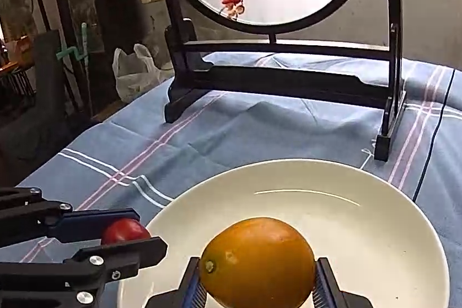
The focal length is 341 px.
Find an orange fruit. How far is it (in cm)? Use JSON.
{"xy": [257, 268], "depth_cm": 10.3}
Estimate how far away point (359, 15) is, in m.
0.99
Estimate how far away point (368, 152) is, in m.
0.40
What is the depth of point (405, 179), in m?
0.35
